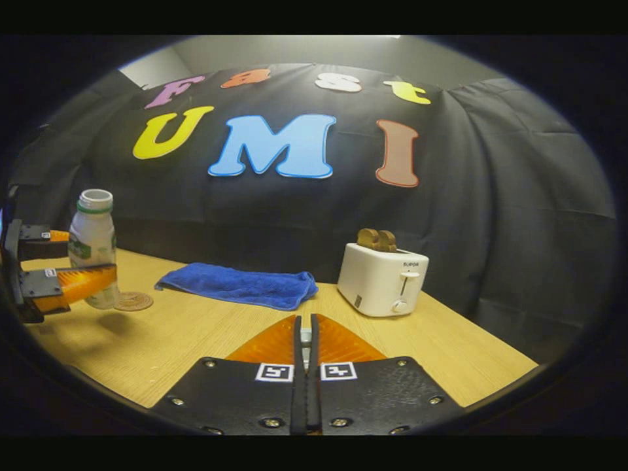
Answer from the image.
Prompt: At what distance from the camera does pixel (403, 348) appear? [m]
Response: 0.256 metres.

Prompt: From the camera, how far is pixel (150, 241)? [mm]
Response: 555 millimetres.

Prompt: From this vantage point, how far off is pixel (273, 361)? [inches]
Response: 3.0 inches.

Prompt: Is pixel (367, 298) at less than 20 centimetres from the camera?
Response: No.

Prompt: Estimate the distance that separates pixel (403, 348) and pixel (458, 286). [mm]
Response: 434 millimetres.

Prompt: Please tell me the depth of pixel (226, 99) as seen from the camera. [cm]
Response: 59.7 centimetres.

